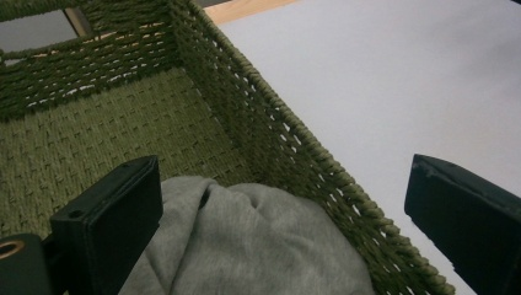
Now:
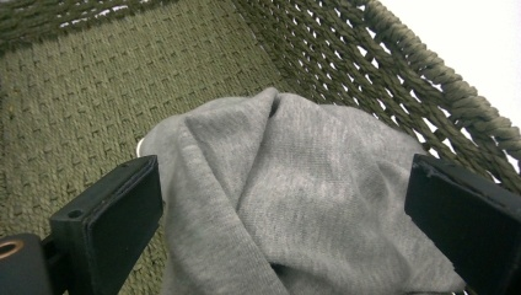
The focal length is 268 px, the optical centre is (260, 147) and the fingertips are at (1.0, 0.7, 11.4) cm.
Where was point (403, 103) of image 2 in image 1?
[315, 182]
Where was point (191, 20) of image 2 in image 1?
[152, 96]
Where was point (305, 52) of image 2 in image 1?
[247, 130]
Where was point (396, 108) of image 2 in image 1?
[311, 185]
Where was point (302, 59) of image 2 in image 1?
[246, 136]
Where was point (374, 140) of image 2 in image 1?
[290, 217]
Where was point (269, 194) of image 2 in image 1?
[196, 277]
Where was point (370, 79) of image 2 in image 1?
[293, 159]
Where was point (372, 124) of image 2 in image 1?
[290, 202]
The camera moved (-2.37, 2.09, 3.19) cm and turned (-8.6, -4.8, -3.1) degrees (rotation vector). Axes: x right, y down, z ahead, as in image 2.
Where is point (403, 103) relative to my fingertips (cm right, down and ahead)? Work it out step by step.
In image 1: (315, 182)
Lens distortion: small
With the camera's turn undone = (315, 182) rotated by (8.6, 4.8, 3.1) degrees = (337, 145)
Shift in x = 337 - 403 = -66 px
Pixels from centre = 337 - 260 = 77 px
Depth = (focal length * move right - pixels from centre * move ahead) / shift = (268 * (-2.37) - 77 * 3.19) / (-66) = (-635.16 - 245.63) / (-66) = -880.79 / (-66) = 13.3 cm
Right of the camera = (x - centre x) * depth / focal length = (403 - 260) * 13.3 / 268 = 7.1 cm
Down from the camera = (y - centre y) * depth / focal length = (103 - 147) * 13.3 / 268 = -2.2 cm
From the fingertips = (right, down, depth) - fingertips = (7.1, -2.2, 13.3) - (1.0, 0.7, 11.4) = (6.1, -2.9, 1.9) cm
Between the fingers? no
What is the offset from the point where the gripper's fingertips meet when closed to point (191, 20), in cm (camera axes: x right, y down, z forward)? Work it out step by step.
In image 1: (152, 96)
Lens distortion: small
With the camera's turn undone = (152, 96) rotated by (8.6, 4.8, 3.1) degrees = (177, 50)
Shift in y = 50 - 20 = 30 px
Pixels from centre = 50 - 147 = -97 px
Depth = (focal length * move down - pixels from centre * move ahead) / shift = (268 * 2.09 - (-97) * 3.19) / 30 = (560.12 - (-309.43)) / 30 = 869.55 / 30 = 29.0 cm
Right of the camera ≈ -7.6 cm
Down from the camera ≈ -13.9 cm
From the fingertips = (right, down, depth) - fingertips = (-7.6, -13.9, 29.0) - (1.0, 0.7, 11.4) = (-8.6, -14.6, 17.6) cm
Between the fingers? no
